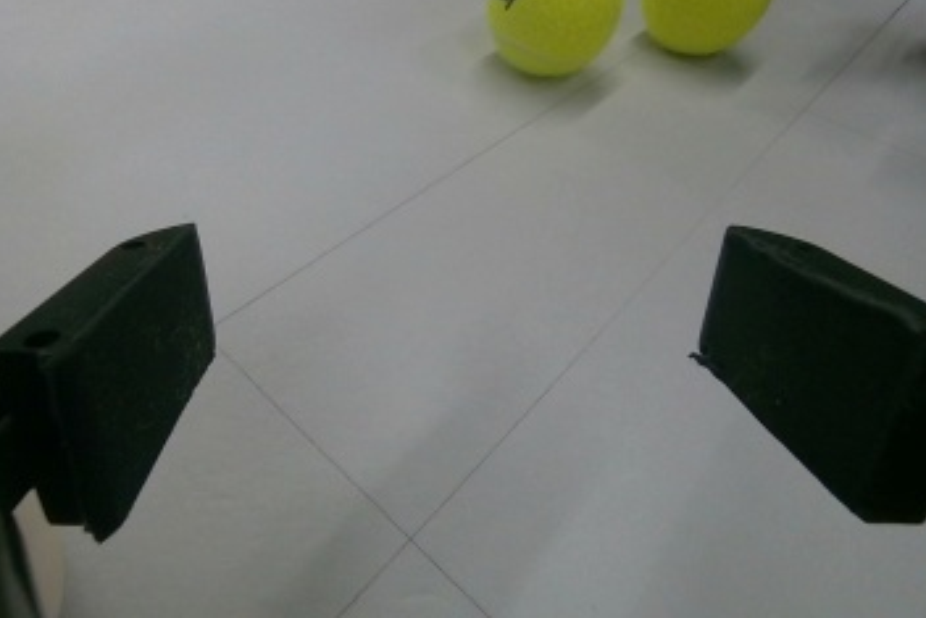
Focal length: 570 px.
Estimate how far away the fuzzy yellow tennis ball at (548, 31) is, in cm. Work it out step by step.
True span ~ 5.8 cm
Opposite edges: (493, 31), (614, 31)
Span in the image = 614 - 493 = 121 px
Distance from the camera = focal length * true span / span in the image = 570 * 5.8 / 121 = 27.3 cm
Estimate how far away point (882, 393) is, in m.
0.066
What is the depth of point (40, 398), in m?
0.062
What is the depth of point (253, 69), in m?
0.290
